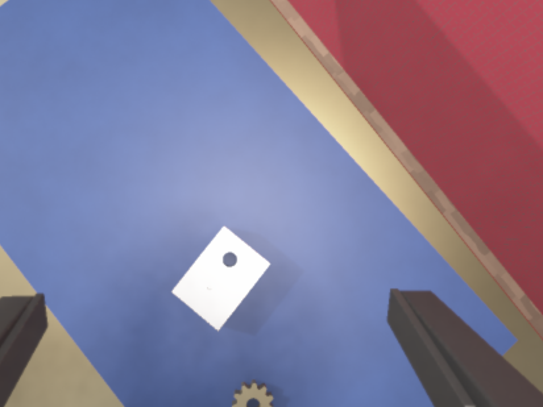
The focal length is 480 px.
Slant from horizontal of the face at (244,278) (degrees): 0
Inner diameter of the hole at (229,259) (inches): 0.5
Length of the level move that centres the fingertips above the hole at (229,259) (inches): 0.2
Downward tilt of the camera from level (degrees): 84
